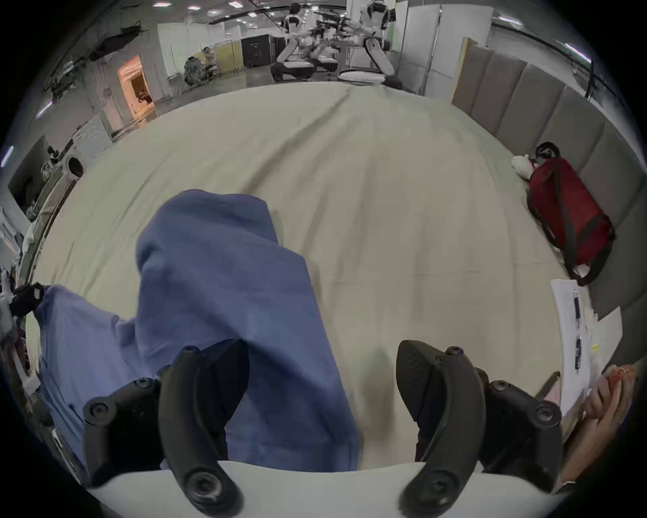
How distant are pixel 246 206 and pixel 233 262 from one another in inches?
2.95

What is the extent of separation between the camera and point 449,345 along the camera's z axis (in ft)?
0.38

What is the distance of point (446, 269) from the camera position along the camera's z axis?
0.14 m

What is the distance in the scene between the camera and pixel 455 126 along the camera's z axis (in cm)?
34.1

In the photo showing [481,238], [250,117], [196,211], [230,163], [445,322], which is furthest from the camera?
[250,117]

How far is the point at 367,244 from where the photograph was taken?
6.10 inches

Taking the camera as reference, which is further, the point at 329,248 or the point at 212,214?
the point at 212,214

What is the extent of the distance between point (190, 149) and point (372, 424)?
0.43m

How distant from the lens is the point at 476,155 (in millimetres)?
266

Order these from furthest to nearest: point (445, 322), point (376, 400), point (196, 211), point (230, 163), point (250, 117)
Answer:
point (250, 117), point (230, 163), point (196, 211), point (445, 322), point (376, 400)

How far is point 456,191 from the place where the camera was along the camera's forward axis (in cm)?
19.8

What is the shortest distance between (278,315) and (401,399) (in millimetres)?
117

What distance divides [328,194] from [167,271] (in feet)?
0.60

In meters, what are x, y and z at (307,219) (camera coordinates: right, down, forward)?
(-0.015, -0.035, 0.166)

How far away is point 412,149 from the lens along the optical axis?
242mm

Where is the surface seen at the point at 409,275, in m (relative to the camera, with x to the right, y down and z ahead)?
(0.069, 0.013, 0.142)

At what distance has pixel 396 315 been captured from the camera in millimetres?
127

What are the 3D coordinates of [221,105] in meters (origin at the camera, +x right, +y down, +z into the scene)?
(-0.299, -0.451, 0.389)

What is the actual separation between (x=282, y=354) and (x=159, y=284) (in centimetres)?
14.9

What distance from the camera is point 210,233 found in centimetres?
18.0

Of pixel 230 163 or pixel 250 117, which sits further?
pixel 250 117

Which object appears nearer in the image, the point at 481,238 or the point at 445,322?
the point at 445,322

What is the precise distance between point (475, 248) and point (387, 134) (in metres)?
0.23
